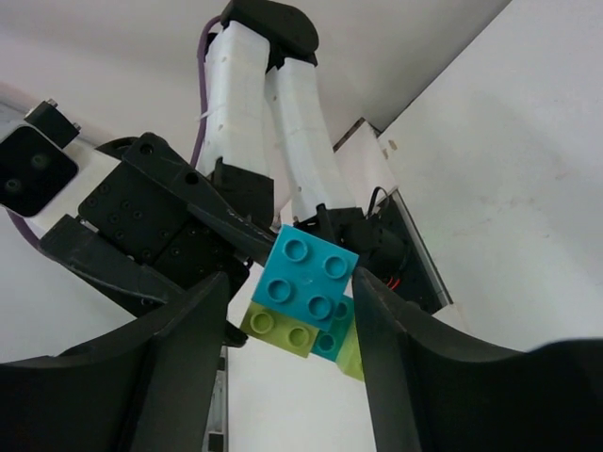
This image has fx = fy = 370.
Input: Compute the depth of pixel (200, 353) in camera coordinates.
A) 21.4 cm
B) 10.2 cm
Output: B)
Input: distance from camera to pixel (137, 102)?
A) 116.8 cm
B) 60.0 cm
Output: B)
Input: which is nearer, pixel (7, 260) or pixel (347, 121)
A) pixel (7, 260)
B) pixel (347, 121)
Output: B)
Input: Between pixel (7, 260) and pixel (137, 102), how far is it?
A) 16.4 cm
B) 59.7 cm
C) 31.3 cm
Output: B)
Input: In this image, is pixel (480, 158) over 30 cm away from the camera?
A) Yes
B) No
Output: A)
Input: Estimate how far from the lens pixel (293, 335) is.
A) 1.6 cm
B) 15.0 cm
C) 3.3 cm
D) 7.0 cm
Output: B)
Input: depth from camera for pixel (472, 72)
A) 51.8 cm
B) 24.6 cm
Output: A)
